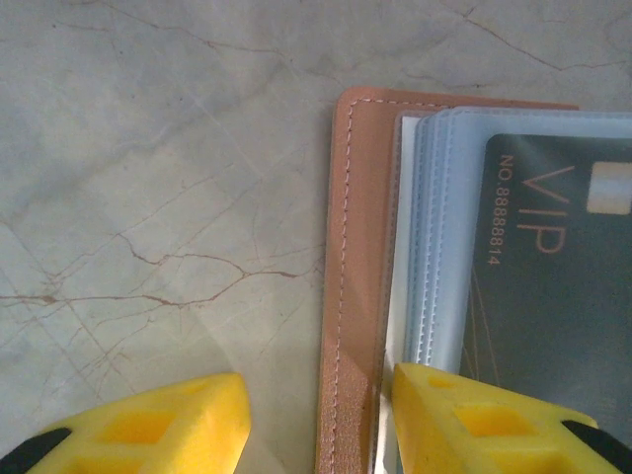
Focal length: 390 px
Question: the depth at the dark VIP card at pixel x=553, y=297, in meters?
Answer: About 0.092 meters

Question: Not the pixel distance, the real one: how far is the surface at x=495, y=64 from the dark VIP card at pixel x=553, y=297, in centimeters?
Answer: About 5.9 centimeters

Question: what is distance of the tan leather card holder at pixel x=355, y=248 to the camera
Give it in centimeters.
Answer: About 9.0 centimeters

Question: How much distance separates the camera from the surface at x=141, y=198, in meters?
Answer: About 0.082 meters

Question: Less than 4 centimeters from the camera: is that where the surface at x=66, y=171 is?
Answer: No

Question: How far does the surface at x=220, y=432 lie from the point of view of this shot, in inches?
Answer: About 3.1 inches

